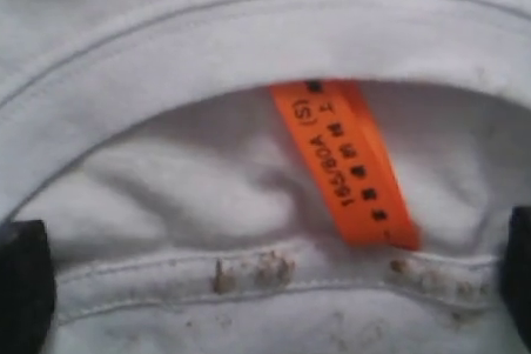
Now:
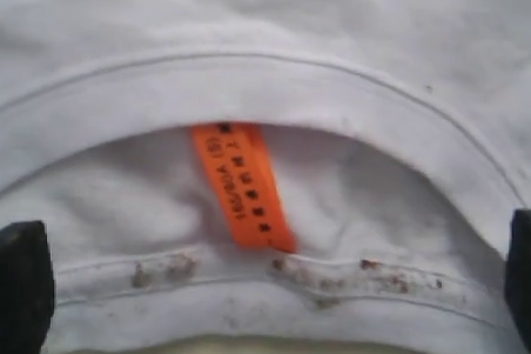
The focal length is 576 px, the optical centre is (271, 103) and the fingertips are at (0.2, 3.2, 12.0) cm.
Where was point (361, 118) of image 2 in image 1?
[504, 67]
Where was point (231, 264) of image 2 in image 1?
[337, 266]
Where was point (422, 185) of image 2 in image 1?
out of view
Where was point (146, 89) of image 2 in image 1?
[210, 42]
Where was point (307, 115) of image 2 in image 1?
[425, 67]
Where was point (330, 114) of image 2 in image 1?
[459, 64]
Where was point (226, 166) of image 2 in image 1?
[321, 136]
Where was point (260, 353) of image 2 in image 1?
out of view
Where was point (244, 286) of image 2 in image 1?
[355, 296]
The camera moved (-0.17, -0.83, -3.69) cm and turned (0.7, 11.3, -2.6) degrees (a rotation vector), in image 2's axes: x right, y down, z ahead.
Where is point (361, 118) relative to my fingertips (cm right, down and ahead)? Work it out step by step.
Same point in image 1: (504, 67)
Lens distortion: small
With the camera's turn undone = (504, 67) rotated by (-0.7, -11.3, 2.6) degrees = (381, 83)
Parallax in y = 83 - 118 = -35 px
Pixels from centre = 83 - 103 = -20 px
Depth = (focal length * move down - pixels from centre * move ahead) / parallax = (576 * (-0.83) - (-20) * (-3.69)) / (-35) = (-478.08 - 73.8) / (-35) = -551.88 / (-35) = 15.8 cm
Right of the camera = (x - centre x) * depth / focal length = (361 - 271) * 15.8 / 576 = 2.5 cm
Down from the camera = (y - centre y) * depth / focal length = (118 - 103) * 15.8 / 576 = 0.4 cm
From the fingertips = (right, down, depth) - fingertips = (2.5, 0.4, 15.8) - (0.2, 3.2, 12.0) = (2.3, -2.8, 3.8) cm
Would closing now pinch that exact spot? no
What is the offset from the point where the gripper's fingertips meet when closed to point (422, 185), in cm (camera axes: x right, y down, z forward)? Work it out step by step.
Same point in image 1: out of view, so can't triangulate
Depth by eye: about 16.6 cm
Right of the camera = (x - centre x) * depth / focal length = (422 - 271) * 16.6 / 576 = 4.4 cm
Down from the camera = (y - centre y) * depth / focal length = (185 - 103) * 16.6 / 576 = 2.4 cm
From the fingertips = (right, down, depth) - fingertips = (4.4, 2.4, 16.6) - (0.2, 3.2, 12.0) = (4.2, -0.8, 4.6) cm
Would closing now pinch that exact spot? no
